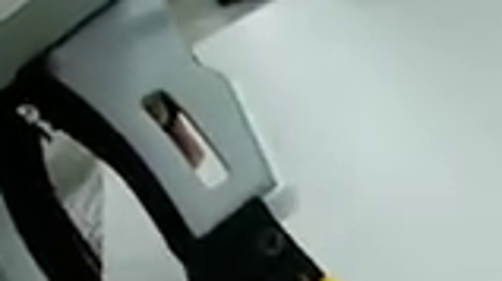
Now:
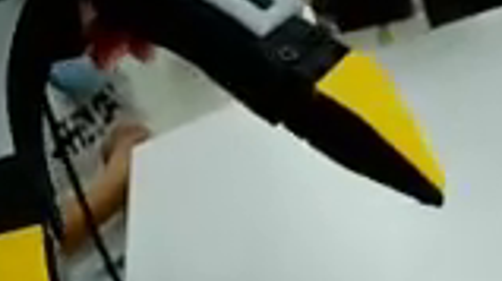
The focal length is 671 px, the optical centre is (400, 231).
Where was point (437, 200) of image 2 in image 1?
moved
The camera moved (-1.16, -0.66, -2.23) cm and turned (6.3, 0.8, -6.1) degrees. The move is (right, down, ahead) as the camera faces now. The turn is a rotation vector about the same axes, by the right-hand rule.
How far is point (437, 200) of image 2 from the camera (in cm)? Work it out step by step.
Same point in image 1: it moved, so can't triangulate
Depth by eye ≈ 18.6 cm
